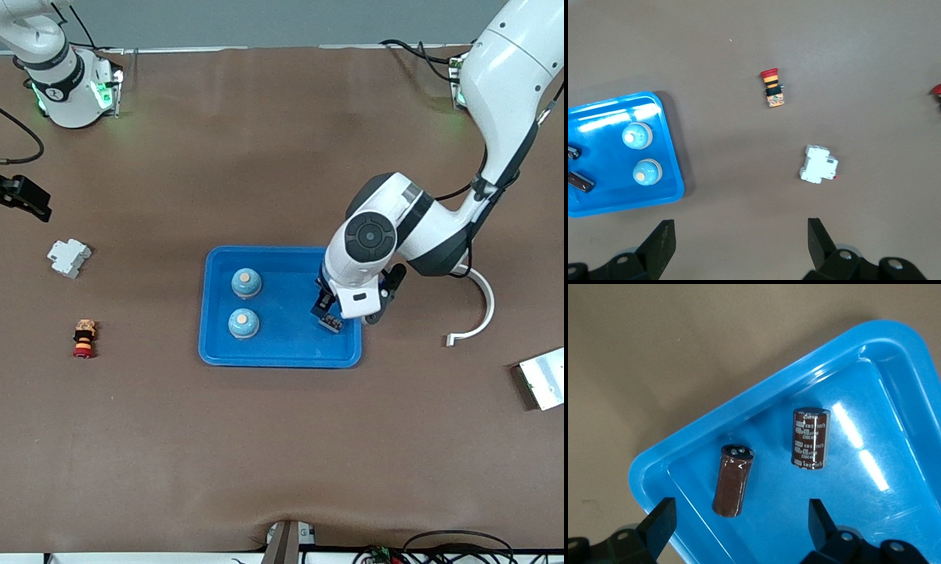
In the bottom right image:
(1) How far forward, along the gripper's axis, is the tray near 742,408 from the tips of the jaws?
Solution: 0.4 inches.
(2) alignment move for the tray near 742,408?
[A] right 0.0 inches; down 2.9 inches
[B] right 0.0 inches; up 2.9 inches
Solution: B
